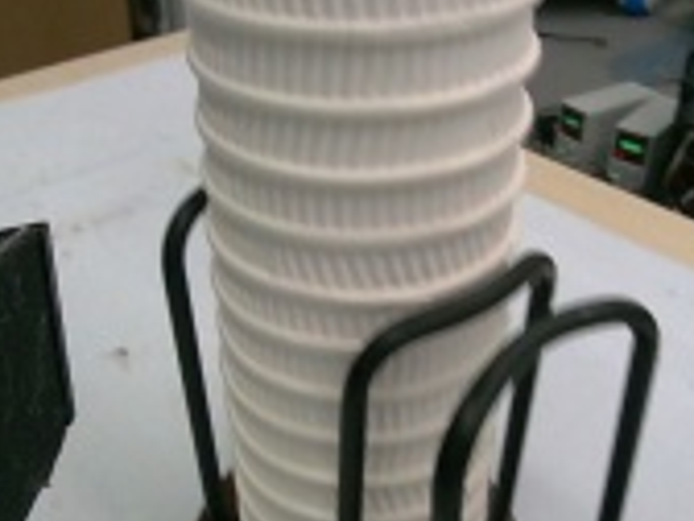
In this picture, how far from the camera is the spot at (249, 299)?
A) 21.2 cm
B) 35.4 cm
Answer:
A
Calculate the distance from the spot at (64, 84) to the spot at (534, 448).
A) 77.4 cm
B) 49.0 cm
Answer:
B
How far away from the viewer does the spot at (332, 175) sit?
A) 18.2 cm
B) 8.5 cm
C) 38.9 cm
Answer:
A
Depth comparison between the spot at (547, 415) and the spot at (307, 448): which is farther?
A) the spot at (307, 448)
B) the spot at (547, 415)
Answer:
B
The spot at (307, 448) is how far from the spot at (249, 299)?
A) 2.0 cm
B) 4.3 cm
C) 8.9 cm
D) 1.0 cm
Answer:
B
